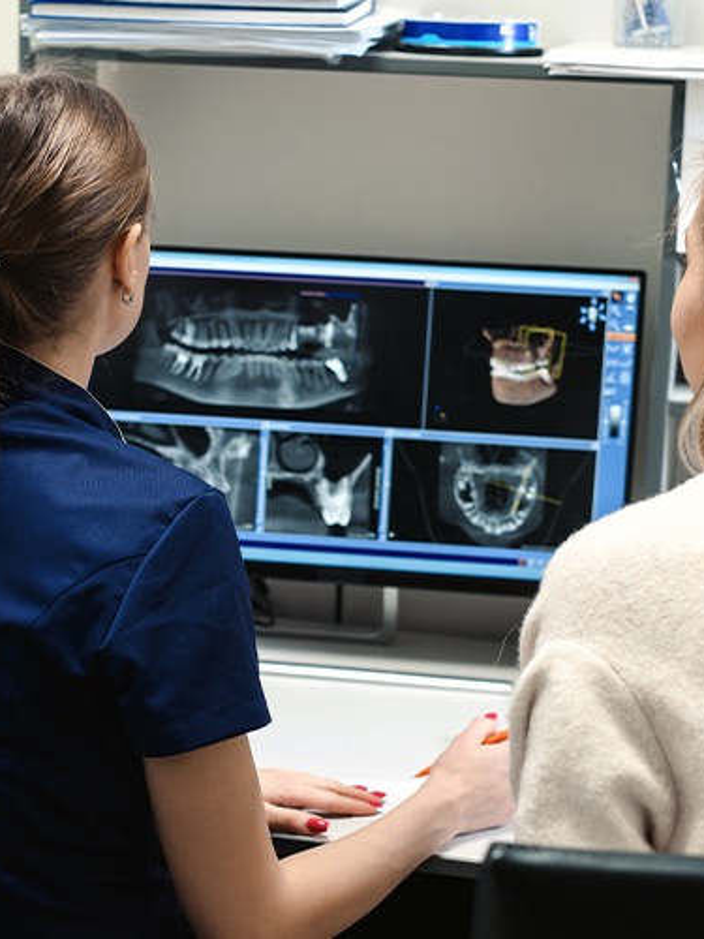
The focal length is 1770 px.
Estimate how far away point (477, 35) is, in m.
2.14
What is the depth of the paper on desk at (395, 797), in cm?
163.0
